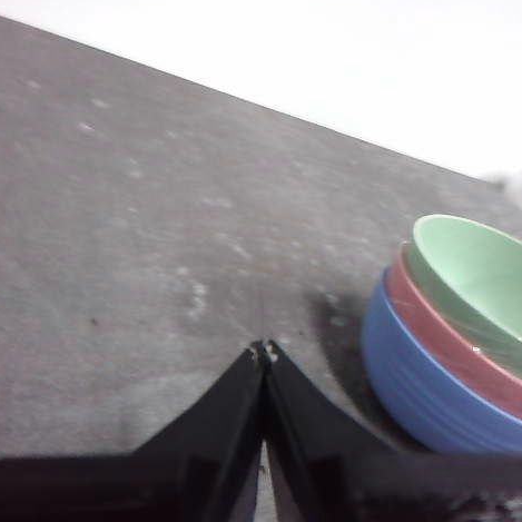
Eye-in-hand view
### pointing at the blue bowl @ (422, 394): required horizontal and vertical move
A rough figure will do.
84 mm to the right, 91 mm down

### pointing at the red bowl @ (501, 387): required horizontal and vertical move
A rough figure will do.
114 mm to the right, 72 mm down

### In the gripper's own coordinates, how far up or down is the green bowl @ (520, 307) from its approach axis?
92 mm down

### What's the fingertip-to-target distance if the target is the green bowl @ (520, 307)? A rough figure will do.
298 mm

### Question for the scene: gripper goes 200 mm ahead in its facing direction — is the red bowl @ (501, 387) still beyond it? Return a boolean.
False

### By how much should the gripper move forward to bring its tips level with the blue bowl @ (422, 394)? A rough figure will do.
111 mm

